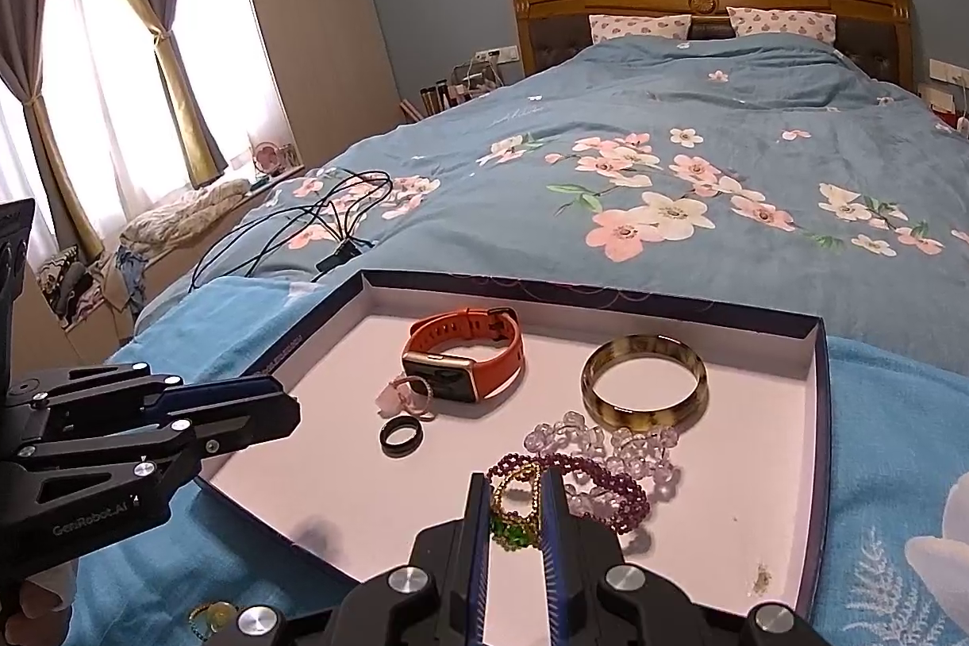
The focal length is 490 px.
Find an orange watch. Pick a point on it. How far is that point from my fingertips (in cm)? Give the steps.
Where the fingertips would meet: at (515, 502), depth ≈ 12.9 cm
Orange watch: at (458, 378), depth ≈ 24.2 cm
Ahead = object depth - fingertip depth = 24.2 - 12.9 = 11.3 cm
Right of the fingertips ≈ -2.8 cm
Down from the fingertips ≈ -3.1 cm
Total distance = √(ahead² + right² + down²) = √(11.3² + (-2.8)² + (-3.1)²) = 12.0 cm
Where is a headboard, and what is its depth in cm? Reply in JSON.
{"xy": [550, 42], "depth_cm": 191.0}
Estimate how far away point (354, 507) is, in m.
0.21
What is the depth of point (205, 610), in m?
0.17
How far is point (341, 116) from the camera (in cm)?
233.7
